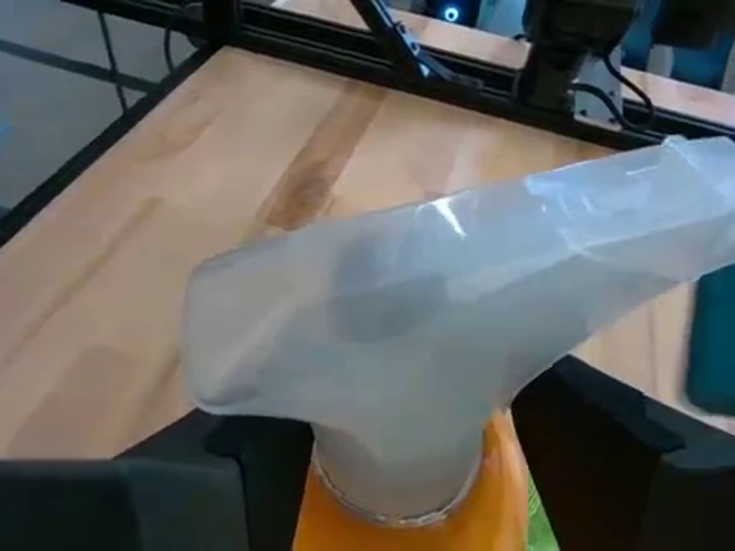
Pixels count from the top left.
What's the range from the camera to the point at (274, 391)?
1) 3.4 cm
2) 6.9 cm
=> 2) 6.9 cm
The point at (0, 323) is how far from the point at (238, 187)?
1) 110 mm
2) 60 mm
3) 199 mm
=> 3) 199 mm
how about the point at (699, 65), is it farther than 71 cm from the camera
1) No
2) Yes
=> 2) Yes
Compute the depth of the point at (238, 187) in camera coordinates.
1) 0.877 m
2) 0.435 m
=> 2) 0.435 m
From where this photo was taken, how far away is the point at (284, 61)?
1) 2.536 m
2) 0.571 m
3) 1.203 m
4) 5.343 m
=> 2) 0.571 m
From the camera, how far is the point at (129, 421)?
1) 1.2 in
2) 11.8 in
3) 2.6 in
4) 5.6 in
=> 2) 11.8 in
